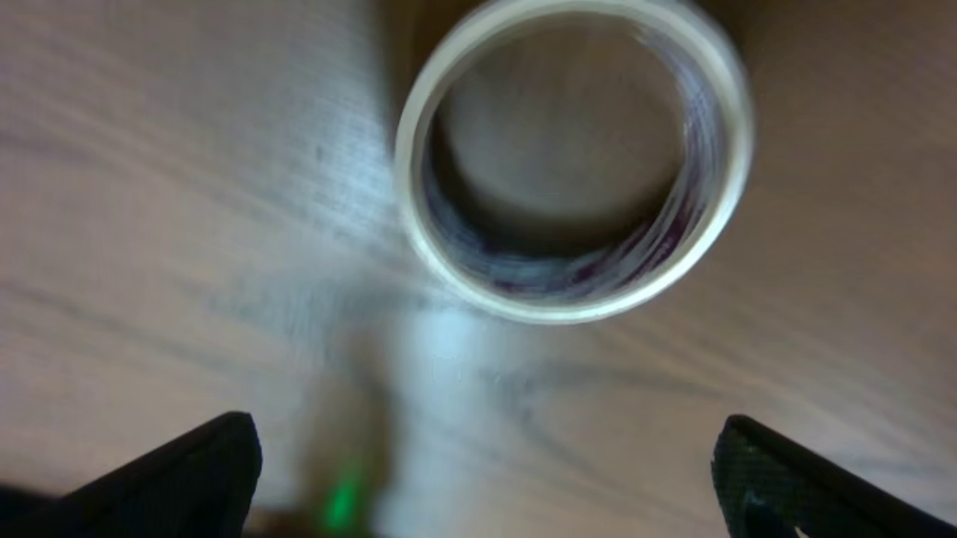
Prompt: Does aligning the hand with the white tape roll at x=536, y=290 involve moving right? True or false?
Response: true

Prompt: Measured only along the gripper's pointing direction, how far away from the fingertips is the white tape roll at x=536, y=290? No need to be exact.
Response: 6 centimetres more.

